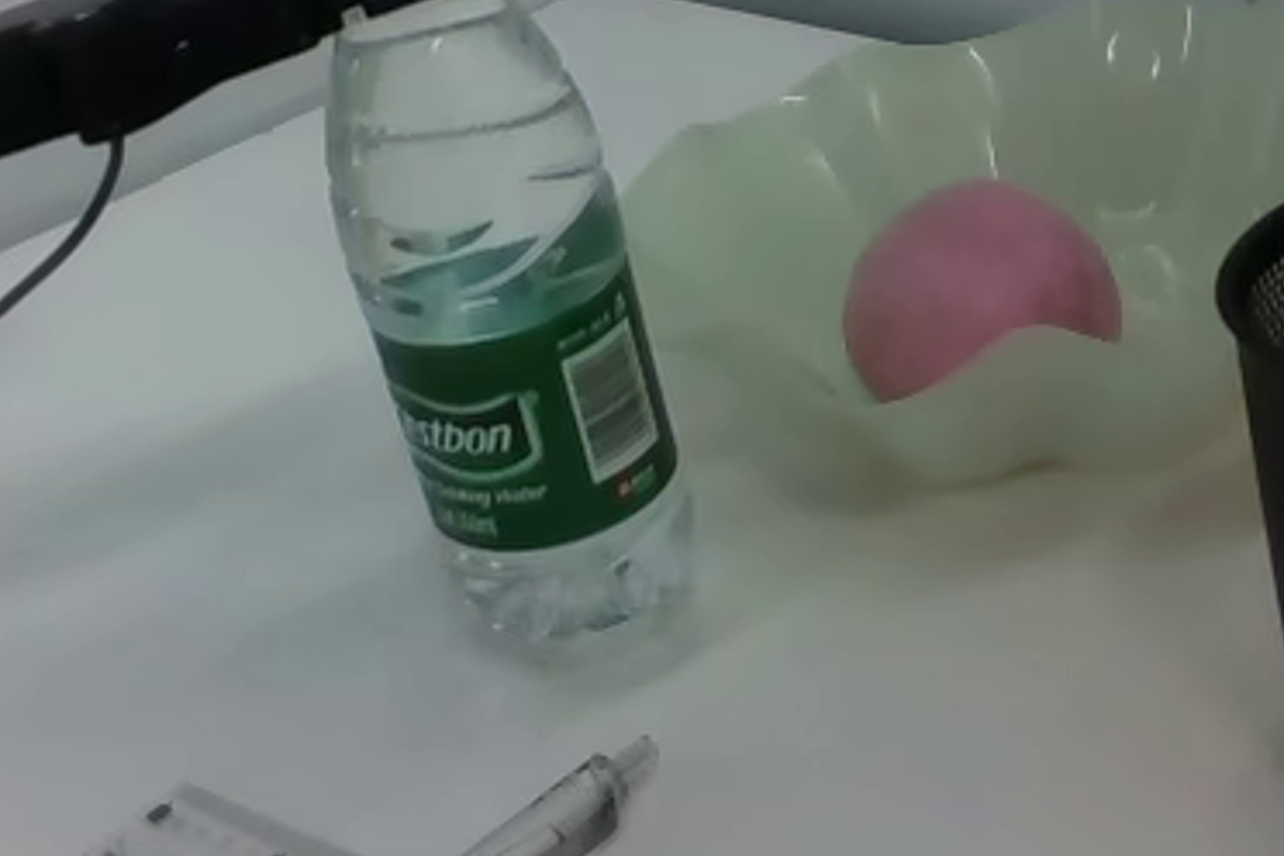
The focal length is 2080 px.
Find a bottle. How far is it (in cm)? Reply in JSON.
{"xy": [474, 195], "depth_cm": 42.9}
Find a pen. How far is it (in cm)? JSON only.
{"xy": [581, 809], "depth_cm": 42.6}
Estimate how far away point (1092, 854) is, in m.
0.386
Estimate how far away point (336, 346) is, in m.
0.690
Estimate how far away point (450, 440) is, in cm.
45.1
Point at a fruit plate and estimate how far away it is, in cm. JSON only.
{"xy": [1164, 125], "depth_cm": 60.0}
